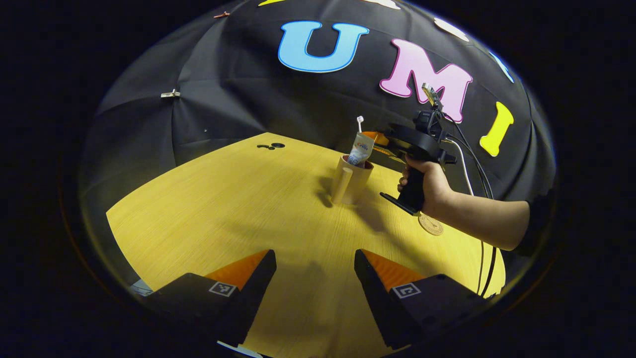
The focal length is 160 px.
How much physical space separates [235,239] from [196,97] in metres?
0.696

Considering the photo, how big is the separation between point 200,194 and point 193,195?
1.9 centimetres

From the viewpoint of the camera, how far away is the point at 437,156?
177 millimetres

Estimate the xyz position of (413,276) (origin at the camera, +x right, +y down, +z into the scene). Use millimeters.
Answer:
(72, 79, 82)

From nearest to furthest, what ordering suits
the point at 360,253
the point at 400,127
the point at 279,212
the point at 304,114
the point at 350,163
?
the point at 360,253
the point at 400,127
the point at 279,212
the point at 350,163
the point at 304,114

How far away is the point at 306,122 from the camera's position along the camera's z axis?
59.9 centimetres

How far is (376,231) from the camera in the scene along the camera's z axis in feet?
0.938

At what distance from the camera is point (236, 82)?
1.623 ft

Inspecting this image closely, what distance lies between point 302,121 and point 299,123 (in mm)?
17

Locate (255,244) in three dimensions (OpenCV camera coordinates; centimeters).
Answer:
(-9.0, 10.3, 20.6)

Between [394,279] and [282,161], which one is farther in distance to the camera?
[282,161]

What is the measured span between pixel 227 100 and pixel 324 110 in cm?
43.6

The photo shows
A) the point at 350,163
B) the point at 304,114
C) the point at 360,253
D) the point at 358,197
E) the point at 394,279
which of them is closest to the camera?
the point at 394,279

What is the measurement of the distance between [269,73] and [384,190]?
0.647 m

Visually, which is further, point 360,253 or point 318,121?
point 318,121

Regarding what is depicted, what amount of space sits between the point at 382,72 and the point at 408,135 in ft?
1.378

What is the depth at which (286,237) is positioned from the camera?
23.2cm

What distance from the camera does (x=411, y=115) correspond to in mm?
450

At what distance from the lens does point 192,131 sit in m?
0.512

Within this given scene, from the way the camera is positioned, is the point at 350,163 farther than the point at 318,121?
No

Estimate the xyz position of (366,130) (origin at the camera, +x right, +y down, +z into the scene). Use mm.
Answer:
(186, -222, 548)

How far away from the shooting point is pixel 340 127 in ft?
1.875

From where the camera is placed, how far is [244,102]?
563 millimetres
